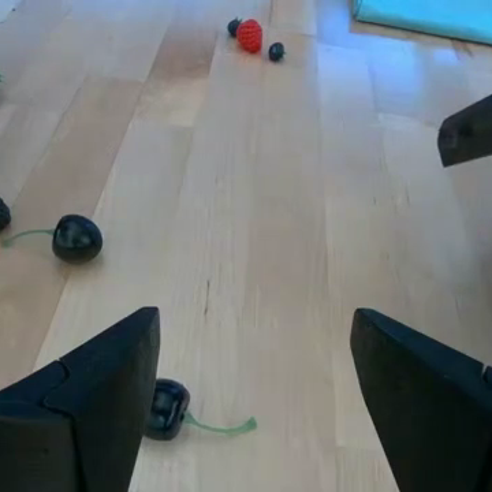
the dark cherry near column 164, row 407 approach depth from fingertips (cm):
5.0
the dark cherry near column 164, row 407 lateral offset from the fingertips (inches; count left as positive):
1.3
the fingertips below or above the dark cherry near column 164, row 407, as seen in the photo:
above
